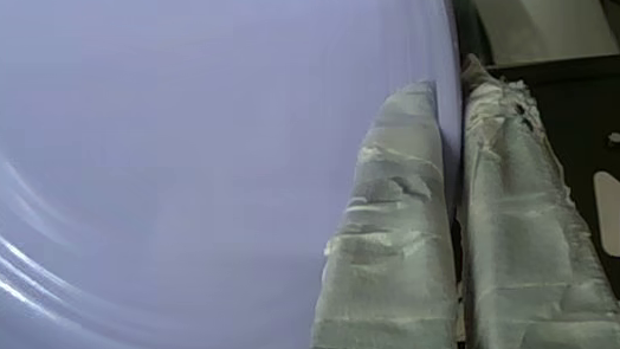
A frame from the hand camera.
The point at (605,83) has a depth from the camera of 252 mm.
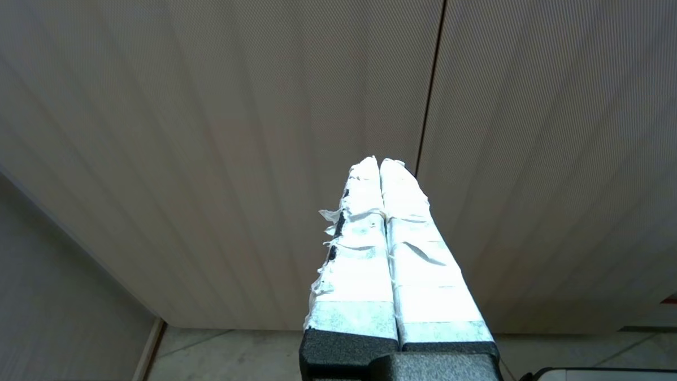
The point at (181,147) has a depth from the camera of 374 mm.
